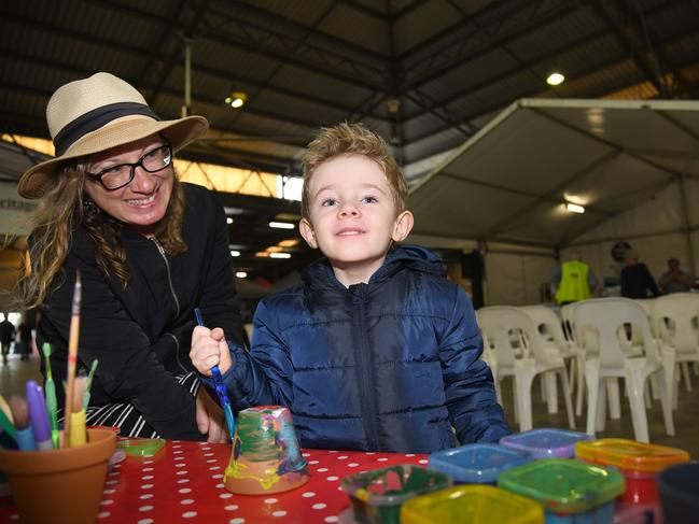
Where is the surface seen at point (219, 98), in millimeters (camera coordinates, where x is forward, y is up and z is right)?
(11781, 3679, -2928)

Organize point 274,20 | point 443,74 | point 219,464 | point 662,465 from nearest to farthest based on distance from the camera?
1. point 662,465
2. point 219,464
3. point 274,20
4. point 443,74

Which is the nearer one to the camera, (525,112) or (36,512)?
(36,512)

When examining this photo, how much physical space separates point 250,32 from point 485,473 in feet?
37.0

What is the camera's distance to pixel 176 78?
11.1m

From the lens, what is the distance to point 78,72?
10.1 metres

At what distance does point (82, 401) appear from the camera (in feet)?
2.10

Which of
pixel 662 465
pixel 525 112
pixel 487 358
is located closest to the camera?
pixel 662 465

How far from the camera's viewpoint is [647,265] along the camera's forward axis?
40.3ft

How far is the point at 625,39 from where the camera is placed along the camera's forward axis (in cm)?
1003

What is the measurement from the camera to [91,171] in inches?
60.1

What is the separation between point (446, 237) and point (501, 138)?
2656mm

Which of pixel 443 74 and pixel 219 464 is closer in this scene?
pixel 219 464

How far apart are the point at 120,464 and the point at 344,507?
0.47 meters

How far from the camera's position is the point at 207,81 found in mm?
11133

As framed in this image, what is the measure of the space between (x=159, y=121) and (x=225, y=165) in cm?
1359

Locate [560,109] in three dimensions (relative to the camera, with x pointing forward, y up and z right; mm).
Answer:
(6727, 1962, 2708)

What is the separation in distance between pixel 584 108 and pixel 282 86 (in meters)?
7.29

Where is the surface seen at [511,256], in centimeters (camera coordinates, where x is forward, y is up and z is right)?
(1207, 12, 372)

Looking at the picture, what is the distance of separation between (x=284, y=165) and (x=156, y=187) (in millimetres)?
14272

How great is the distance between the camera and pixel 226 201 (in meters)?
13.4

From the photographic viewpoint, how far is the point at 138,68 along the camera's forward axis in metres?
10.6

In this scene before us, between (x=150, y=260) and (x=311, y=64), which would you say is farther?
(x=311, y=64)
